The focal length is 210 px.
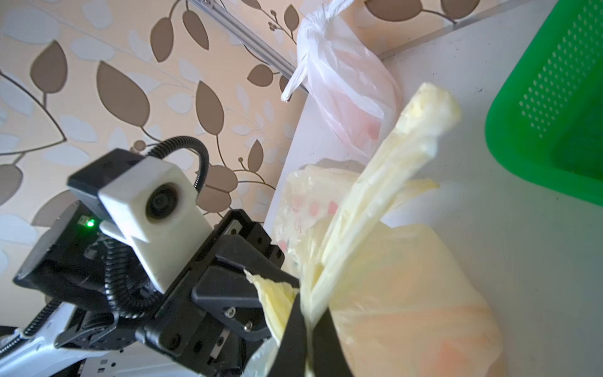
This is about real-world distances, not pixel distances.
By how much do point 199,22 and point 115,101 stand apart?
317mm

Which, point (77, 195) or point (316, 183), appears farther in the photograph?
point (316, 183)

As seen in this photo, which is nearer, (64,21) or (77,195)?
(77,195)

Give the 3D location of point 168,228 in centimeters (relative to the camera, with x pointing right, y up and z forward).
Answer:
(-8.1, -2.4, 12.3)

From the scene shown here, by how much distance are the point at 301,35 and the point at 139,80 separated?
1.585ft

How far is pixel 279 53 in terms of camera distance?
2.414ft

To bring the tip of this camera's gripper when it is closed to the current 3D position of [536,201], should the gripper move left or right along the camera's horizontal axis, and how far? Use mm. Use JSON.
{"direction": "right", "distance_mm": 274}

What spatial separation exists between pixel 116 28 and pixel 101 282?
0.68m

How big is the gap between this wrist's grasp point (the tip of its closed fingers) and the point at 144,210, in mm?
93

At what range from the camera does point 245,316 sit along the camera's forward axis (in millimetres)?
143

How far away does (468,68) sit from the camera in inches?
14.17

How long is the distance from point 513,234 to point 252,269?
31.1 centimetres

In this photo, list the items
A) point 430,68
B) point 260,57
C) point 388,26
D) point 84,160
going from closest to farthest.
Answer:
point 430,68 < point 388,26 < point 84,160 < point 260,57

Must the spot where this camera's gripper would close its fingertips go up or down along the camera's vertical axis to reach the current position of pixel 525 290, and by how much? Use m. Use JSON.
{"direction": "down", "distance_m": 0.060}

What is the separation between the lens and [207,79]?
2.175 feet

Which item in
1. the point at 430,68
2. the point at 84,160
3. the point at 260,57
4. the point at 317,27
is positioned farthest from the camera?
the point at 260,57

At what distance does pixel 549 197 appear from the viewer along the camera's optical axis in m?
0.24

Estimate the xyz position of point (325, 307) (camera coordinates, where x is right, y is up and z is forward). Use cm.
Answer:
(0.7, -4.2, 7.8)

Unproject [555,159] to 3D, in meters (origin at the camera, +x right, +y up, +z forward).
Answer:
(0.298, 0.028, 0.251)

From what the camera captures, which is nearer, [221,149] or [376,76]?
[376,76]

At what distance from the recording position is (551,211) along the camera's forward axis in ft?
0.79

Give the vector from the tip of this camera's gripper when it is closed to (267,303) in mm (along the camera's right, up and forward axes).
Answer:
(-19, -2, 5)

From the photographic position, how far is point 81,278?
0.14 metres

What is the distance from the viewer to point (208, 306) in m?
0.14

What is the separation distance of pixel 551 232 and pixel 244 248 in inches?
12.92

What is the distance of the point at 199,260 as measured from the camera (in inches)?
6.07

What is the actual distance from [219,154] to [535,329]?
767mm
